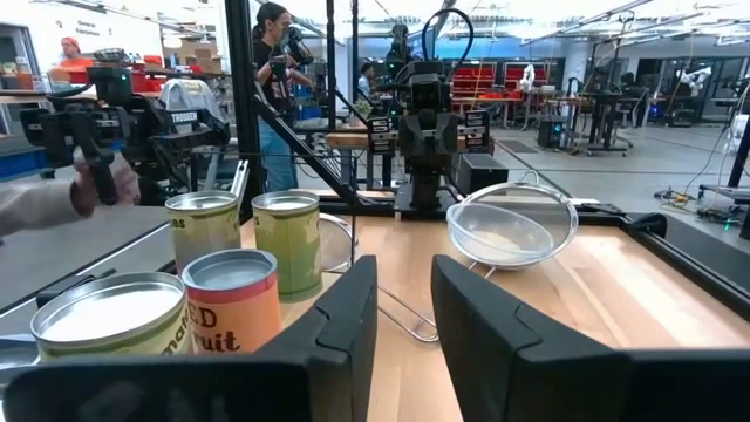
Question: Do you need to move left to be aligned with the tomato can located at <204, 211>?
a. No
b. Yes
Answer: b. Yes

Question: How far to go forward till I'm level with the tomato can located at <204, 211>?
a. 15.4 centimeters
b. 23.4 centimeters
Answer: b. 23.4 centimeters

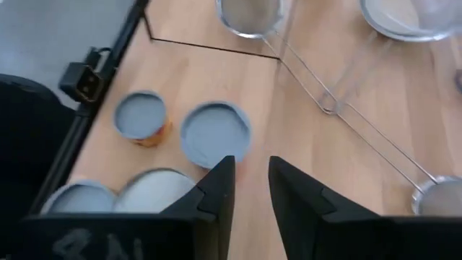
Question: Do you need to move left to be aligned with the can located at <141, 120>?
a. No
b. Yes
Answer: b. Yes

Question: How far to go forward till I'm level with the can located at <141, 120>?
a. 9.7 centimeters
b. 29.1 centimeters
c. 5.6 centimeters
d. 16.8 centimeters
Answer: d. 16.8 centimeters

